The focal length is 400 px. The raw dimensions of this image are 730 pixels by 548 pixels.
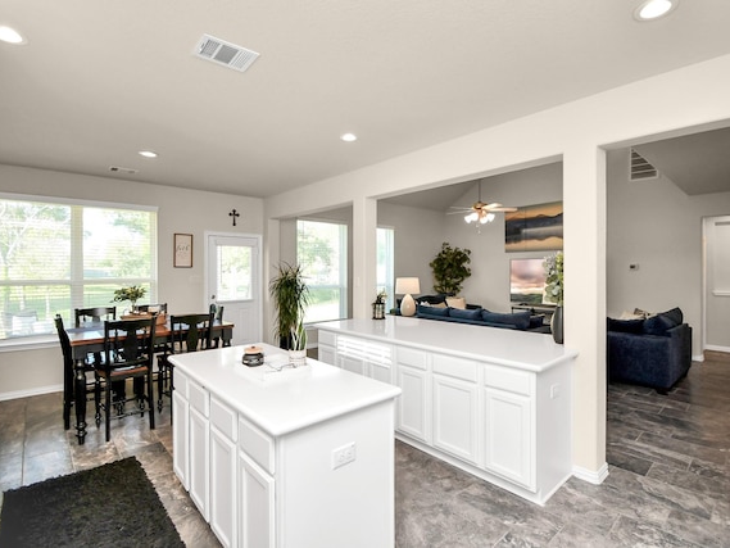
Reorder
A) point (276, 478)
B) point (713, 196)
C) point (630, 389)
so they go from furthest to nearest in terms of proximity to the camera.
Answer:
1. point (713, 196)
2. point (630, 389)
3. point (276, 478)

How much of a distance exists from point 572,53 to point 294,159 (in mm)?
2952

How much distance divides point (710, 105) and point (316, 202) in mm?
4236

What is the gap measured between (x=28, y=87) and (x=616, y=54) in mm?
3653

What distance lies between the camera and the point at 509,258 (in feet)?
26.4

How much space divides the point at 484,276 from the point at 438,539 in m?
6.91

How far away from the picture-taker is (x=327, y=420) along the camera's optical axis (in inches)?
63.4

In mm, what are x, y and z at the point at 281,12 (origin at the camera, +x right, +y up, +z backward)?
(-388, 1229, -1874)

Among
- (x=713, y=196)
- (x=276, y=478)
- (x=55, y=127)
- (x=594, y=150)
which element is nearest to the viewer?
(x=276, y=478)

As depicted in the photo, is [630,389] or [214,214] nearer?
[630,389]

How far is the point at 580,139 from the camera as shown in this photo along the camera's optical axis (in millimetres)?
2712

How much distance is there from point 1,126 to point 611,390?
6.52 meters

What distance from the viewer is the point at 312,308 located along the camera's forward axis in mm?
7124

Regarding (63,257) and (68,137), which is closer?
(68,137)

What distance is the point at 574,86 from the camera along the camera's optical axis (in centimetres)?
254

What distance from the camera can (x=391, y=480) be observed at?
72.7 inches

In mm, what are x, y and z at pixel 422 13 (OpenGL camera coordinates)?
(275, 1231, -1858)

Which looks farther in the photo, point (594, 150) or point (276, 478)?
point (594, 150)

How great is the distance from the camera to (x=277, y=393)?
1.86 metres

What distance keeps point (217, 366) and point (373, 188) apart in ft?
9.17

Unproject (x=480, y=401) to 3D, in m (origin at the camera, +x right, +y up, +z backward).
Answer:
(0.77, -0.84, -2.59)

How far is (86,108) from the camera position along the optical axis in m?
3.03

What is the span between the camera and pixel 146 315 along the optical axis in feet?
14.2
